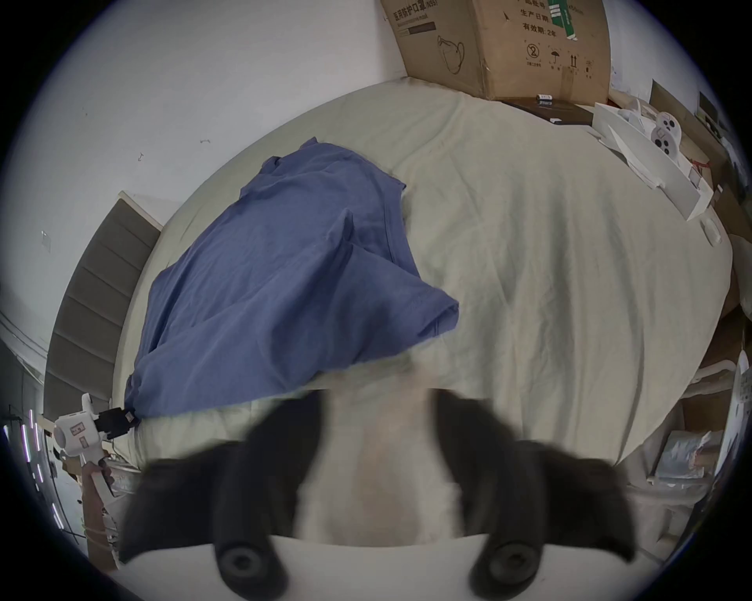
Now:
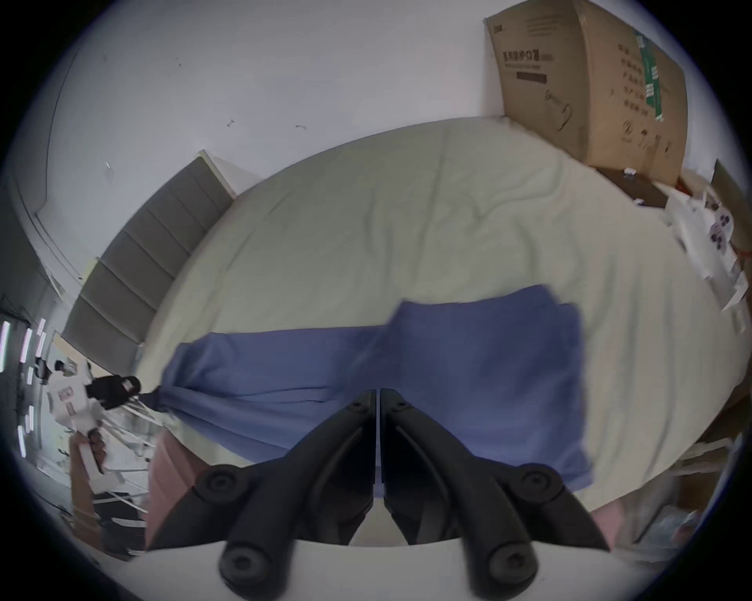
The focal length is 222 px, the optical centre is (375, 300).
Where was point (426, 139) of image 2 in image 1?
[320, 118]
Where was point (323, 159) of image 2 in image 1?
[229, 166]
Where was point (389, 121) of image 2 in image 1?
[290, 110]
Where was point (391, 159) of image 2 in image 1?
[283, 148]
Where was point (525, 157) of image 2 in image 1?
[418, 106]
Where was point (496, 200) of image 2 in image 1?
[374, 156]
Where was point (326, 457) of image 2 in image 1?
on the gripper
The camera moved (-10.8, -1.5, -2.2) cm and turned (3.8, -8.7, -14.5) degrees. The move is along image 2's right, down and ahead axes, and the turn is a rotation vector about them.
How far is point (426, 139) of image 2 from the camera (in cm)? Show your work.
Match in image 1: (320, 118)
Lens distortion: too large to triangulate
Depth ~ 57.7 cm
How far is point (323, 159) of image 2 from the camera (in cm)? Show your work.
Match in image 1: (229, 166)
Lens distortion: too large to triangulate
Depth ~ 77.5 cm
